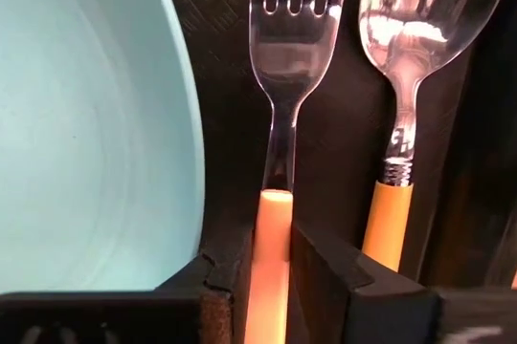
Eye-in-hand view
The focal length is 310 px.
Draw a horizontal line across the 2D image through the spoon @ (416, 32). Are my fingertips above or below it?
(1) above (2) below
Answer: 2
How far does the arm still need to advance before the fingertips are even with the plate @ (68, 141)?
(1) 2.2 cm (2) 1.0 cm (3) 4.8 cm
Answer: 1
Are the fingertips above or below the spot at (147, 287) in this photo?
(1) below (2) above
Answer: 2
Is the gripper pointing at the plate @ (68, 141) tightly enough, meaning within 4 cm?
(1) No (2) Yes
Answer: 1
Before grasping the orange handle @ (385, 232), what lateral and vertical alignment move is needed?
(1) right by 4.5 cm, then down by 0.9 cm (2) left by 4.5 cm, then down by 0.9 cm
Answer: 1
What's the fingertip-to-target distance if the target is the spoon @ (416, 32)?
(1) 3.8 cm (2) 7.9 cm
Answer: 2
